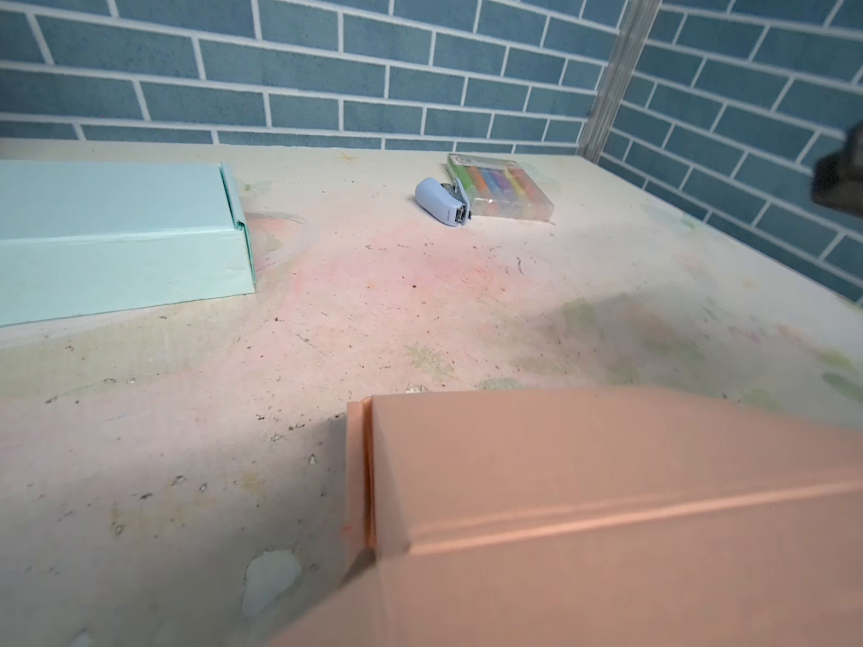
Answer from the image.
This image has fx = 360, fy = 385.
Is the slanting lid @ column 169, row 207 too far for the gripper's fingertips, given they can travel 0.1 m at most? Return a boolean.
True

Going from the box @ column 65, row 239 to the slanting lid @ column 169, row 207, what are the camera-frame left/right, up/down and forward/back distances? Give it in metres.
Right: 0.03 m / up: 0.03 m / forward: 0.04 m.

